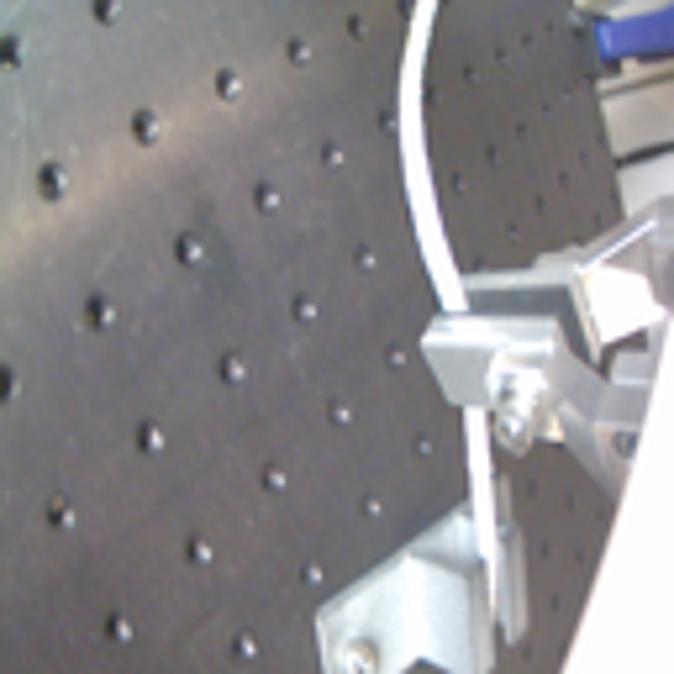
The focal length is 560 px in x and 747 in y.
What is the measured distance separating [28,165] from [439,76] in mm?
138

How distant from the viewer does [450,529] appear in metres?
0.183

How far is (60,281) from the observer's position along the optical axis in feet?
0.376

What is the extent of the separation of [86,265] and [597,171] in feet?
0.797

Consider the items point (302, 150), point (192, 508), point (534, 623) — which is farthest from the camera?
point (534, 623)

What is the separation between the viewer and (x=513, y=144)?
21.5 cm

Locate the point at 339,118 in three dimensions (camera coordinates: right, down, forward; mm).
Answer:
(2, -50, 162)

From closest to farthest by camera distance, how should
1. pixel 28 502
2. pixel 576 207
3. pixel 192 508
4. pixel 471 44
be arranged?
pixel 28 502 → pixel 192 508 → pixel 471 44 → pixel 576 207

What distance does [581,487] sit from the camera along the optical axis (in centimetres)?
24.5

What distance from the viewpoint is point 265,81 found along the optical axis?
147mm

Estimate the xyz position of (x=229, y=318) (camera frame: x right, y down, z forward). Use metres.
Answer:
(-0.026, -0.004, 0.140)

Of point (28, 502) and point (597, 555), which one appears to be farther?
point (597, 555)

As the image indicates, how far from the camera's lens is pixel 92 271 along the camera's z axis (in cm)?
11.9

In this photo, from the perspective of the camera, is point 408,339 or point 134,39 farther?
point 408,339

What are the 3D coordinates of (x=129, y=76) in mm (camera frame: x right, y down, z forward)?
(-49, -48, 124)

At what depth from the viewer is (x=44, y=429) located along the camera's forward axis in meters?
0.112

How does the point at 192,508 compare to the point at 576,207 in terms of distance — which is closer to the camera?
the point at 192,508

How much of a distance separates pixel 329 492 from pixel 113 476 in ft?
0.204

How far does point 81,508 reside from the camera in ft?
0.382

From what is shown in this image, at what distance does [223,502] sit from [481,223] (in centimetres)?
12.1

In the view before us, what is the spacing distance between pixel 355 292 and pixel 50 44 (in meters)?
0.097

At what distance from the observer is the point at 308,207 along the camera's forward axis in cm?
15.5

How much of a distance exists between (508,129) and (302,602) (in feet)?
0.511
